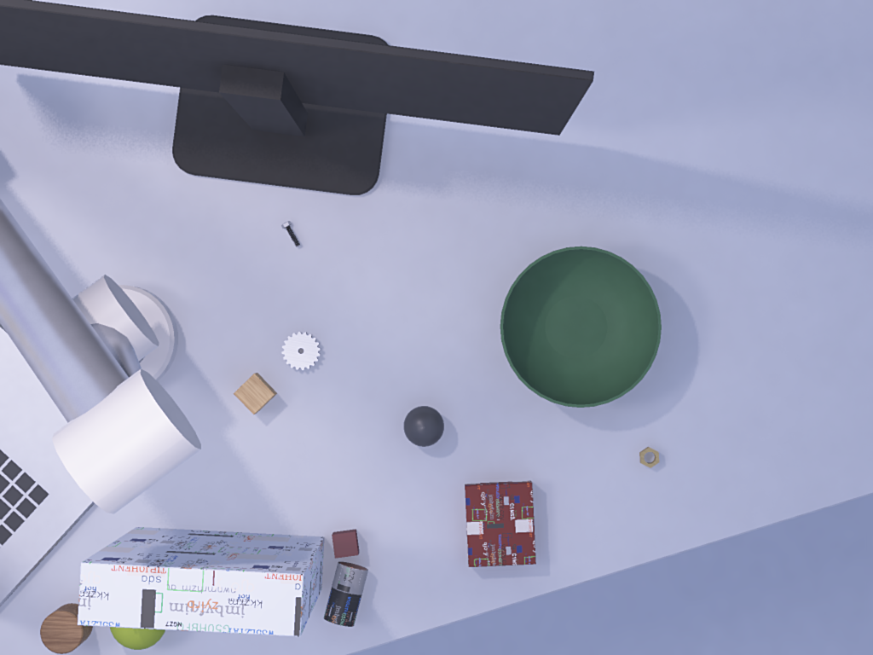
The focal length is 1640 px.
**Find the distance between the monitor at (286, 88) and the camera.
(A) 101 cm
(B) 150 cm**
B

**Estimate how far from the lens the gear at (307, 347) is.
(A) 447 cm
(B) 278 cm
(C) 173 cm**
C

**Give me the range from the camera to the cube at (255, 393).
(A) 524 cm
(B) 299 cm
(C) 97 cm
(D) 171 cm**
D

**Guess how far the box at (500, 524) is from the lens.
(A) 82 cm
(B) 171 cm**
B

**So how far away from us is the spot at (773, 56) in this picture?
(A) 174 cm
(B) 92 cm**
A

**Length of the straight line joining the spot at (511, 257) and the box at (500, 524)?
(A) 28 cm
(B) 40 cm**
A

